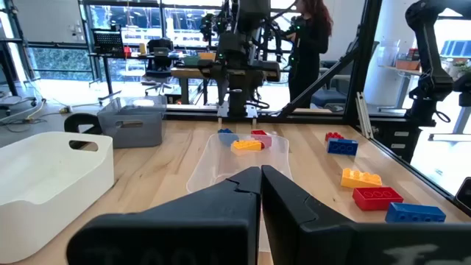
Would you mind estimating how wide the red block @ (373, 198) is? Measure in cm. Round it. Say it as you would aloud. four centimetres
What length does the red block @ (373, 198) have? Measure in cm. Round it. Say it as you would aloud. seven centimetres
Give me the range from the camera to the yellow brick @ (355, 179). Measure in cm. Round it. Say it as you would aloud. forty-three centimetres
